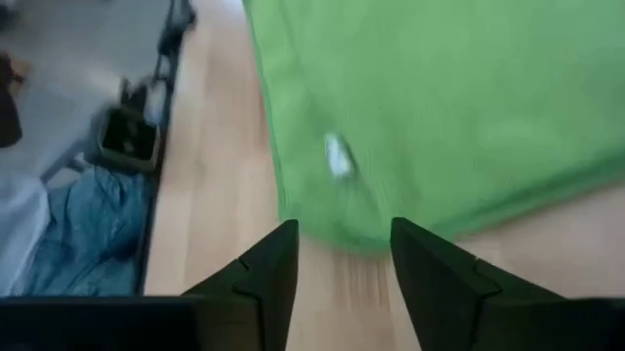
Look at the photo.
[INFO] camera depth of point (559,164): 11.7 centimeters.
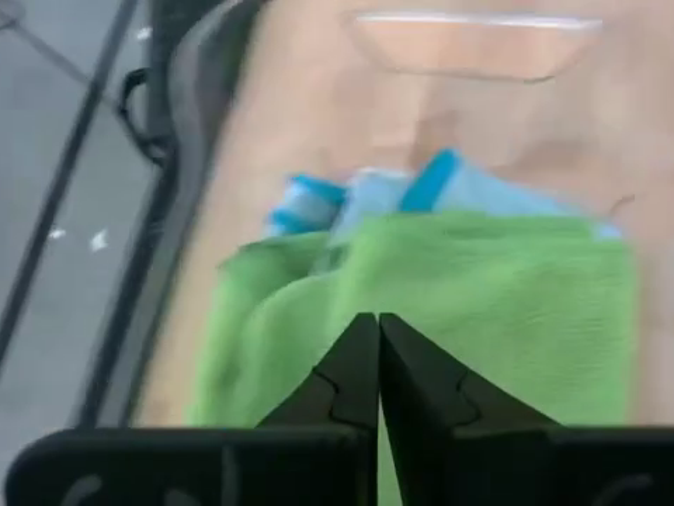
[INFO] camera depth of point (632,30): 21.1 centimeters.
